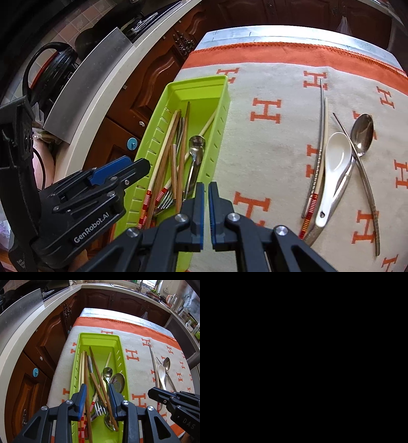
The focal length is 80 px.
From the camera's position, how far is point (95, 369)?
22.1cm

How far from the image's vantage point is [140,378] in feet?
0.740

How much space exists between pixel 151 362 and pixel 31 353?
1.401 feet

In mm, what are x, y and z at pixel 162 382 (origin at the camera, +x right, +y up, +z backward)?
(204, -65, -211)

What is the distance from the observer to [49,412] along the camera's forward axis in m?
0.061

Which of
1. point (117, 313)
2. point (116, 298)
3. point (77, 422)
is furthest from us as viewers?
point (116, 298)

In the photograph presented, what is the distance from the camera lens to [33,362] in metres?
0.242

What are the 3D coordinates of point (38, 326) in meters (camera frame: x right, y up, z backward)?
(-0.209, 0.124, -0.215)

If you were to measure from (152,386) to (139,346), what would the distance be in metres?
0.157

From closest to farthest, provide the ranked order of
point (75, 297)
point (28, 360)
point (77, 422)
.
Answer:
point (77, 422) < point (28, 360) < point (75, 297)

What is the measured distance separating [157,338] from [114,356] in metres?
0.291

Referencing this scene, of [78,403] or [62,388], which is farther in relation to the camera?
[62,388]

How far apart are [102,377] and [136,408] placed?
137mm

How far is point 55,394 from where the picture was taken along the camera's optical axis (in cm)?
17.6

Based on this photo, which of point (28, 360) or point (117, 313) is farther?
point (117, 313)

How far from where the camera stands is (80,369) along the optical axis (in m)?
0.210

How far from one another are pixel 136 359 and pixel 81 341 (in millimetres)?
184

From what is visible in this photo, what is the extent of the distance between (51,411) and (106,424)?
138mm

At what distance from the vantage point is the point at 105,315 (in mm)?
395

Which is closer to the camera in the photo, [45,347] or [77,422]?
[77,422]

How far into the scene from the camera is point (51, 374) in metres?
0.396

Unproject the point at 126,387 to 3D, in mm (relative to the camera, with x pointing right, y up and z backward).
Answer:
(55, -52, -163)

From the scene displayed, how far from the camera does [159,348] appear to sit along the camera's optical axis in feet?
1.031
